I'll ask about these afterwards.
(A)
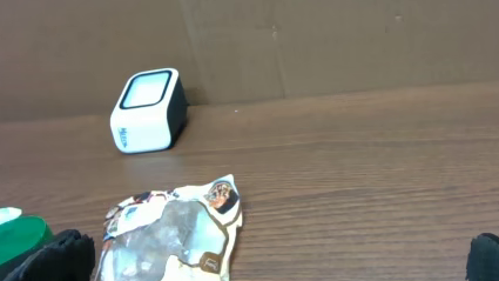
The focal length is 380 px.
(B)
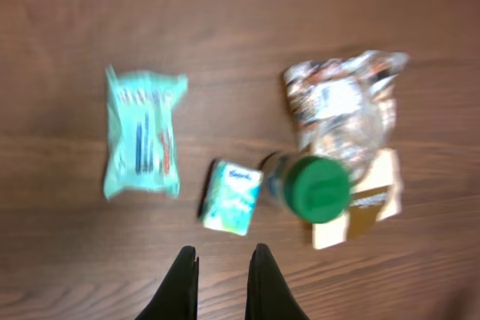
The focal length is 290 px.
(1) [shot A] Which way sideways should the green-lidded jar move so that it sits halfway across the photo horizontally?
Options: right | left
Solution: right
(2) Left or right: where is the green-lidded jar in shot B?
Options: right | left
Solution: right
